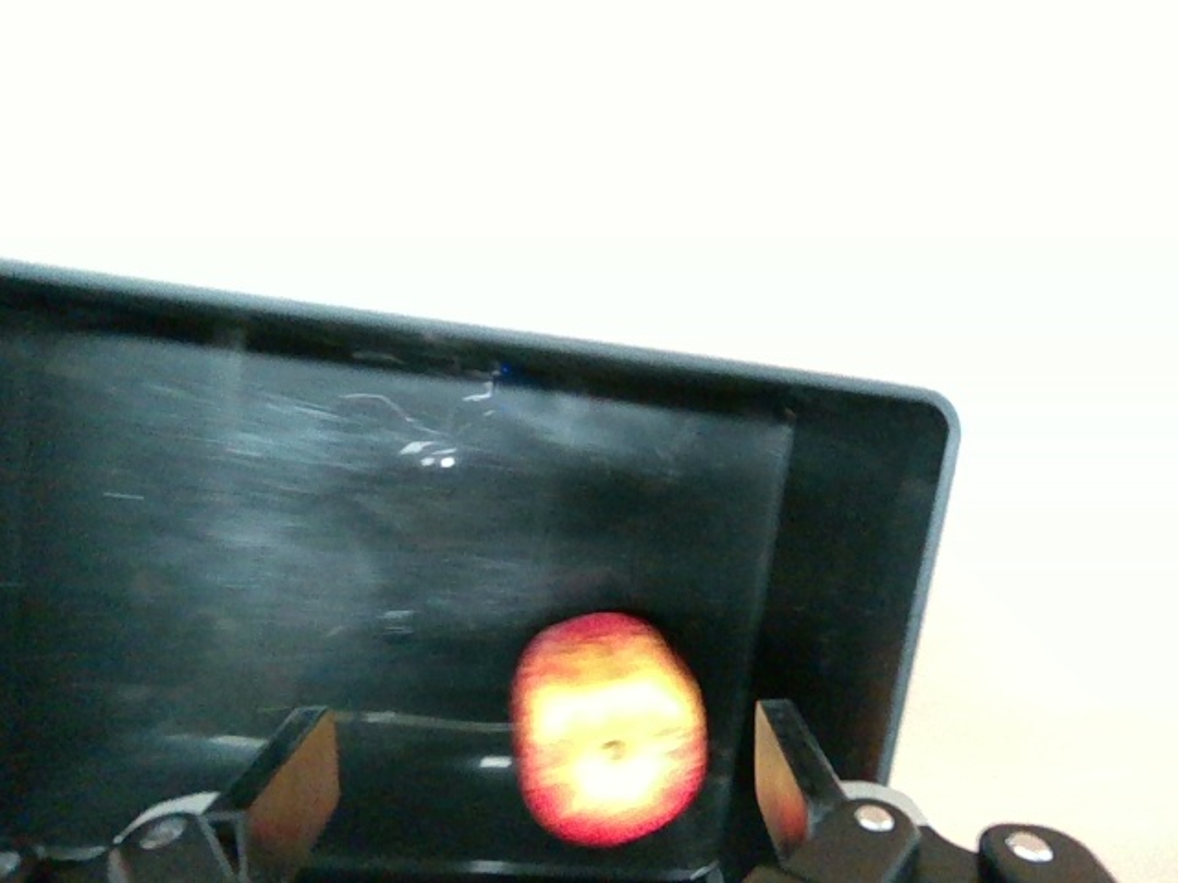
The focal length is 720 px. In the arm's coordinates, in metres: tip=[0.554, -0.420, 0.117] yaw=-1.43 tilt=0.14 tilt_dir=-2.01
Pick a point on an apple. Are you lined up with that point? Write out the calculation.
Apple: pixel (612, 731)
Spot straight below the gripper: (532, 553)
Gap right in the picture ~ 0.022 m
Gap up in the picture ~ -0.042 m
Picture right, in the arm's axes = (cos(yaw), sin(yaw)) = (cos(-1.43), sin(-1.43)) = (0.140, -0.990)
Picture up, in the arm's axes = (-sin(yaw), cos(yaw)) = (0.990, 0.140)
Move = gap right * picture right + gap up * picture up = 0.022 * (0.140, -0.990) + (-0.042) * (0.990, 0.140) = (-0.038, -0.028) m
Target = tip + move = (0.554, -0.420) + (-0.038, -0.028) = (0.516, -0.448) m
Length of the move = sqrt((-0.038)**2 + (-0.028)**2) = 0.047 m
Lined up (within 0.02 m)? 0.047 >= 0.02, so no
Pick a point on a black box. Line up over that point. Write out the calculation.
Black box: pixel (867, 589)
Spot straight below the gripper: (532, 553)
Gap right in the picture ~ 0.105 m
Gap up in the picture ~ 0.004 m
Picture right, in the arm's axes = (cos(yaw), sin(yaw)) = (cos(-1.43), sin(-1.43)) = (0.140, -0.990)
Picture up, in the arm's axes = (-sin(yaw), cos(yaw)) = (0.990, 0.140)
Move = gap right * picture right + gap up * picture up = 0.105 * (0.140, -0.990) + 0.004 * (0.990, 0.140) = (0.019, -0.103) m
Target = tip + move = (0.554, -0.420) + (0.019, -0.103) = (0.573, -0.523) m
Length of the move = sqrt(0.019**2 + (-0.103)**2) = 0.105 m
Lined up before the move (within 0.02 m)? 0.105 >= 0.02, so no
